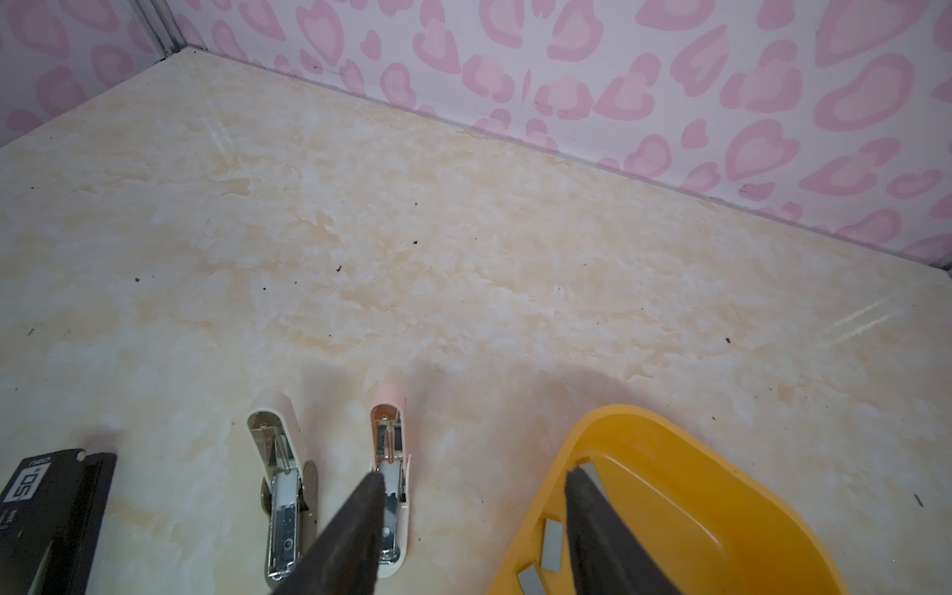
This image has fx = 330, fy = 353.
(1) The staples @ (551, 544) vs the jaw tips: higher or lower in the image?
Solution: lower
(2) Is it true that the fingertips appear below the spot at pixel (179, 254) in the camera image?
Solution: yes
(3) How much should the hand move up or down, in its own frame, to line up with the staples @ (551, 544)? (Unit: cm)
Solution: down 15.3 centimetres
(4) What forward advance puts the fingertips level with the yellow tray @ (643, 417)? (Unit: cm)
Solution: 9.7 centimetres
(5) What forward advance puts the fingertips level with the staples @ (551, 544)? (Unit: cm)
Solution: 6.9 centimetres
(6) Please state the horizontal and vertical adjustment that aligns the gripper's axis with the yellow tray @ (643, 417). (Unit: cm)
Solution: right 11.2 centimetres; down 7.4 centimetres
